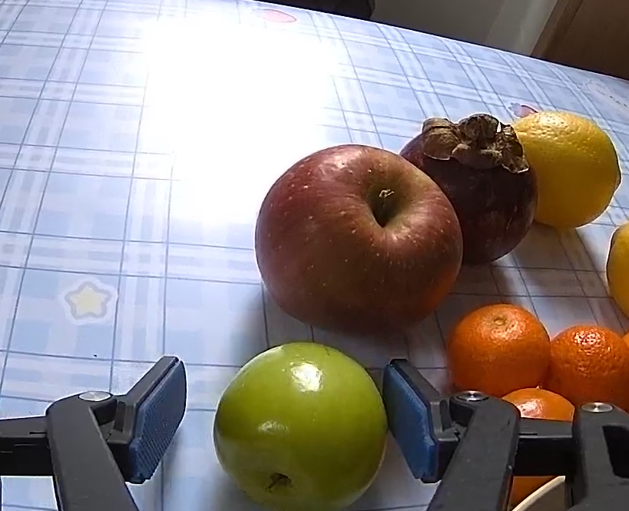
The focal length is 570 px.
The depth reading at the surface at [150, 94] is 10.6 in.
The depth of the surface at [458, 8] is 46.6 in.
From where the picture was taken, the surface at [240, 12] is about 13.9 in away.
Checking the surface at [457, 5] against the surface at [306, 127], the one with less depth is the surface at [306, 127].
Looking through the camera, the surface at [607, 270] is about 9.8 in away.
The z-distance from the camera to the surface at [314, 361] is 5.3 in.
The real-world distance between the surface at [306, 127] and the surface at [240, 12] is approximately 5.0 in.
